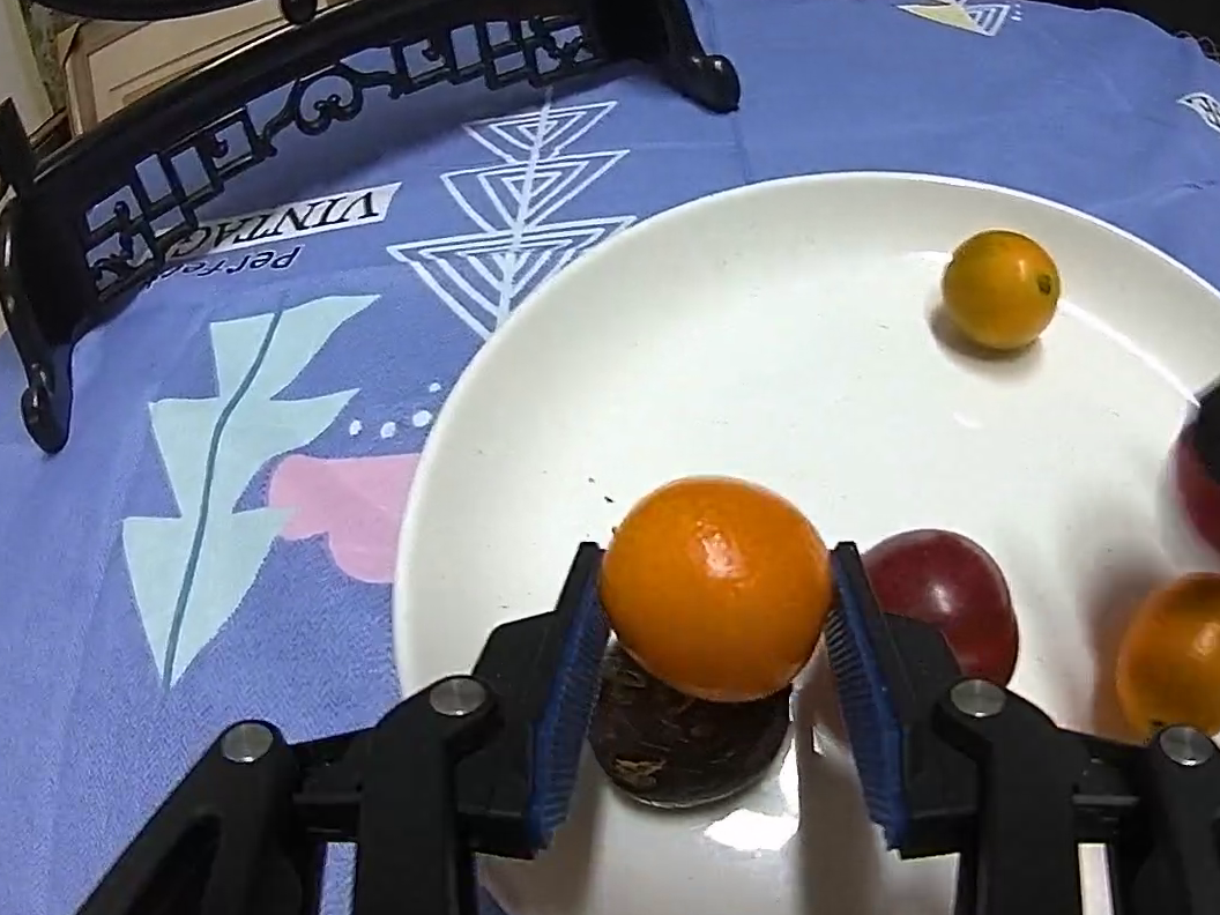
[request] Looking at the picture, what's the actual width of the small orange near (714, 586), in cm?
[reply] 3.3
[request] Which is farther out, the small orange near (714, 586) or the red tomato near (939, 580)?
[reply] red tomato
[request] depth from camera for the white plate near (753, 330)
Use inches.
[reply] 8.6
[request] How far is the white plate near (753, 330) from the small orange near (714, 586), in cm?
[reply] 13.3
